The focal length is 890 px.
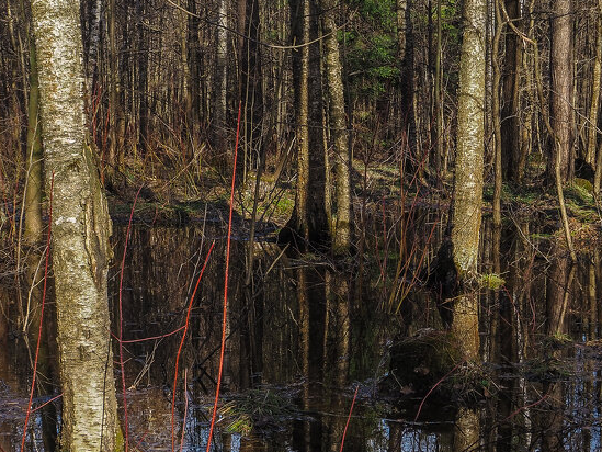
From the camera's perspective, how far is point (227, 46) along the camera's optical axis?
75.1 feet

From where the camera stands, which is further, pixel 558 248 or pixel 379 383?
pixel 558 248

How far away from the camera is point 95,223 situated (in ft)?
16.6

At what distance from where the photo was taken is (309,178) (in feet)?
44.3

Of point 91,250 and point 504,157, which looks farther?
point 504,157

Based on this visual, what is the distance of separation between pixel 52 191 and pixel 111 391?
3.76 ft

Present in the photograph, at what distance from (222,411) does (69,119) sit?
2466 mm

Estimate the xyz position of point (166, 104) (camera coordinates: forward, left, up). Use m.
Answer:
(27.45, 3.87, 3.54)

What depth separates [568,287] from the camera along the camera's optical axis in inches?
459

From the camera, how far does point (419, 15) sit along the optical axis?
26213mm

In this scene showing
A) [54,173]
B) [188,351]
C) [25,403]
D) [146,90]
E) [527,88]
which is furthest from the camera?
[146,90]

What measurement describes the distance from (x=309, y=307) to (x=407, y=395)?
12.4ft

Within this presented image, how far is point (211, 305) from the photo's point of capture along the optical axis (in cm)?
1079

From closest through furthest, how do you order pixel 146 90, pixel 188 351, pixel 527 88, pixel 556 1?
1. pixel 188 351
2. pixel 527 88
3. pixel 556 1
4. pixel 146 90

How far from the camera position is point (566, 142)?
18.6 meters

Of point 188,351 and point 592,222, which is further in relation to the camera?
point 592,222

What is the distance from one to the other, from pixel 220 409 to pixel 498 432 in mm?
1960

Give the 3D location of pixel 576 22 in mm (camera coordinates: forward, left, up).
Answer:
(23356, -7324, 5455)

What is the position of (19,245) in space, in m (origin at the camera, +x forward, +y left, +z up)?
(9.51, 2.78, -0.20)

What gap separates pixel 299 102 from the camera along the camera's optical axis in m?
13.7

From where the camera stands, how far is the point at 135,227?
18.4m

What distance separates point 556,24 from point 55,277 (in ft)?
51.6

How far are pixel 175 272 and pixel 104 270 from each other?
8.05 meters
